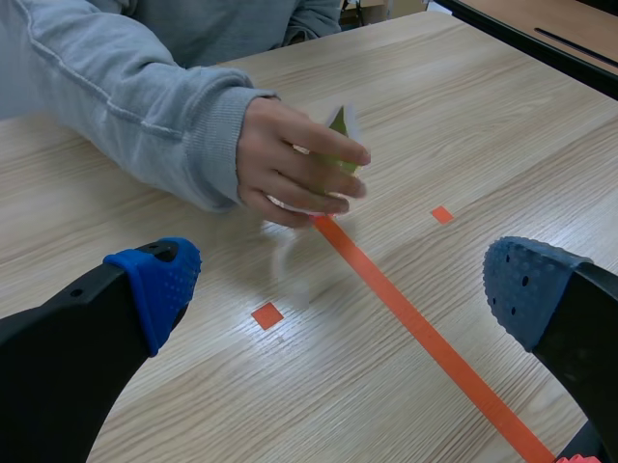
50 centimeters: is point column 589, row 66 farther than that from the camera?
yes
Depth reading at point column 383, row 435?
About 27.1 centimeters.
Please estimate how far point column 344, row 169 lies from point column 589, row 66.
About 62.6 centimeters, straight-line.
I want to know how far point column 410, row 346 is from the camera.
Its depth is about 31.3 centimeters.
